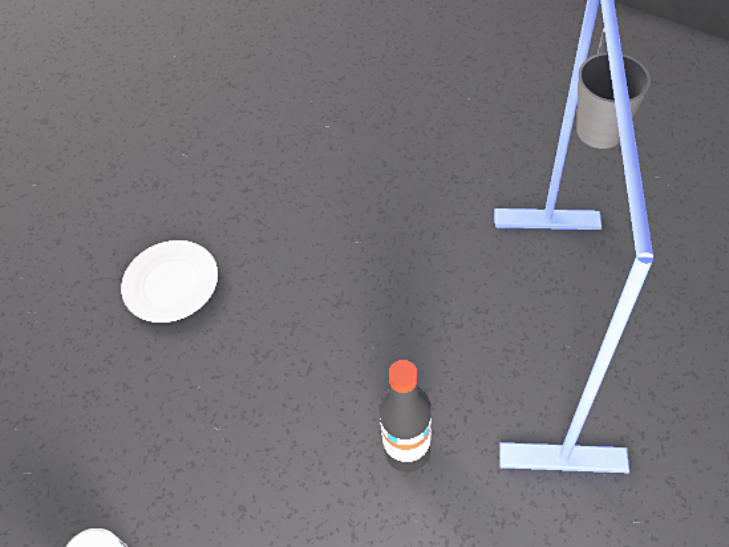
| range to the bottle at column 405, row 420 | 36.0 in |
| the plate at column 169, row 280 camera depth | 47.8 in |
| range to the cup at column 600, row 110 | 29.9 in |
